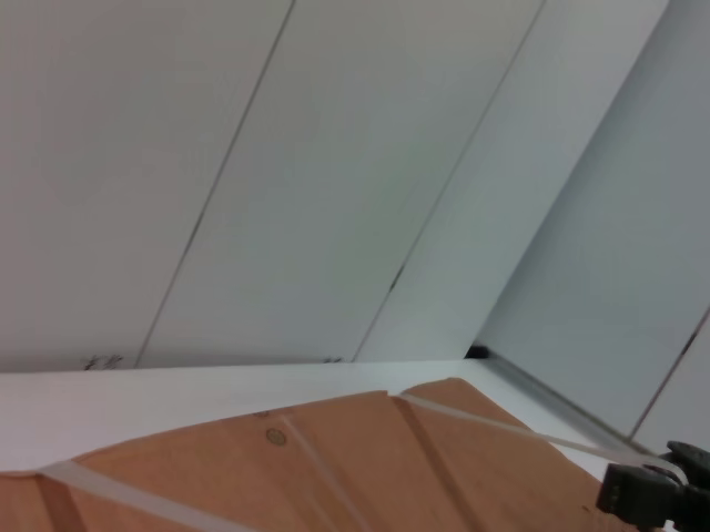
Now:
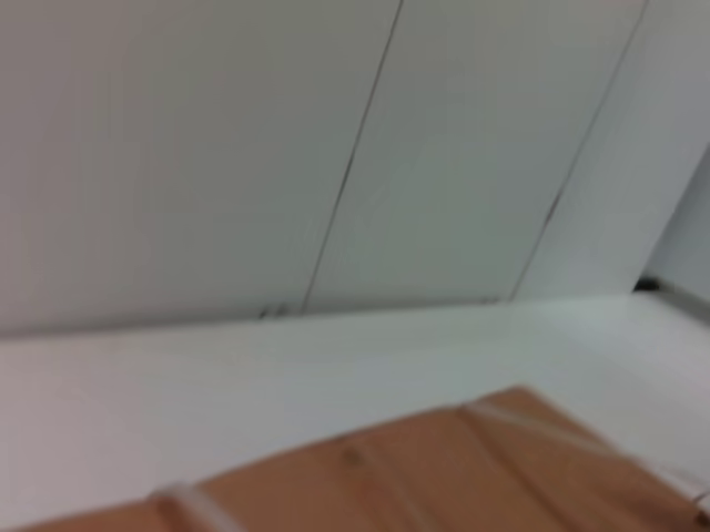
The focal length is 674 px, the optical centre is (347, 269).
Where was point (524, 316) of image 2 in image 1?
[364, 378]
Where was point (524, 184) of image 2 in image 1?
[374, 251]
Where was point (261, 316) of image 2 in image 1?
[86, 368]
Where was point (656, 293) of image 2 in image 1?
[484, 361]
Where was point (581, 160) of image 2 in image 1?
[429, 233]
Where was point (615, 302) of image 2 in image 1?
[448, 367]
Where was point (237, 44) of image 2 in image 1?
[93, 83]
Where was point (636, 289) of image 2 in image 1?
[467, 357]
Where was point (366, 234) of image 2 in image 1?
[214, 287]
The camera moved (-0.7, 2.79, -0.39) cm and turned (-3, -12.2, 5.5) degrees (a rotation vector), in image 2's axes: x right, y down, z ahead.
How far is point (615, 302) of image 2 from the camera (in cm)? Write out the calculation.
In image 1: (448, 367)
Lens distortion: small
Corrected for the turn = (448, 367) rotated by (3, 12.2, -5.5) degrees = (609, 318)
Parallax in y = 318 − 302 = 16 px
Pixels from centre = 318 − 269 = 49 px
Depth = (focal length × move down − pixels from centre × move ahead) ÷ parallax = (674 × 2.79 − 49 × (-0.39)) ÷ 16 = (1880.46 − (-19.11)) ÷ 16 = 1899.57 ÷ 16 = 118.7 cm
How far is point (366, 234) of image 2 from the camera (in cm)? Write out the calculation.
In image 1: (214, 287)
Lens distortion: small
Corrected for the turn = (214, 287) rotated by (3, 12.2, -5.5) degrees = (360, 257)
Parallax in y = 257 − 234 = 23 px
Pixels from centre = 257 − 269 = -12 px
Depth = (focal length × move down − pixels from centre × move ahead) ÷ parallax = (674 × 2.79 − (-12) × (-0.39)) ÷ 23 = (1880.46 − 4.68) ÷ 23 = 1875.78 ÷ 23 = 81.6 cm
